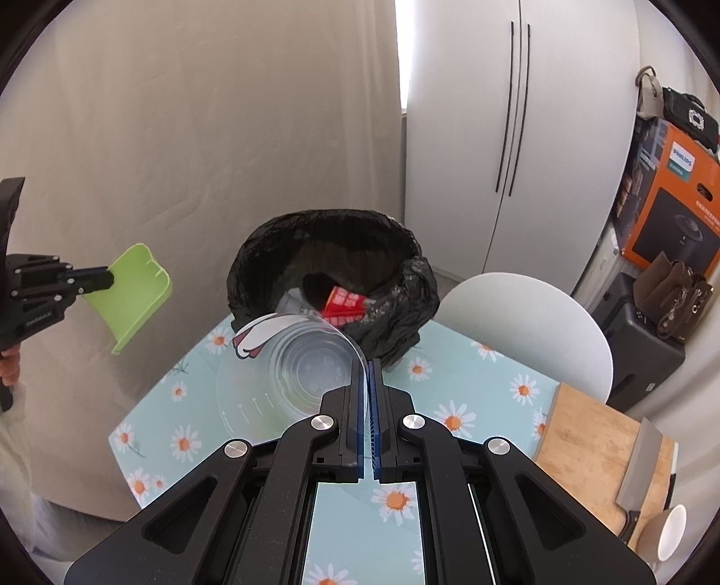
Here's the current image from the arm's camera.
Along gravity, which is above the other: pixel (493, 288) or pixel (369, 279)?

pixel (369, 279)

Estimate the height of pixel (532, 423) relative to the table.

0.0 centimeters

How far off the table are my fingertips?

26.4 centimeters

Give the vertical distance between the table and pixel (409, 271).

19.0 centimeters

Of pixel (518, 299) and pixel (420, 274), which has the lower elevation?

pixel (518, 299)

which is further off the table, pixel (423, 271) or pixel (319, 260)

pixel (423, 271)

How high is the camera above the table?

38.3 centimeters

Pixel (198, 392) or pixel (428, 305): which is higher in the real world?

pixel (428, 305)

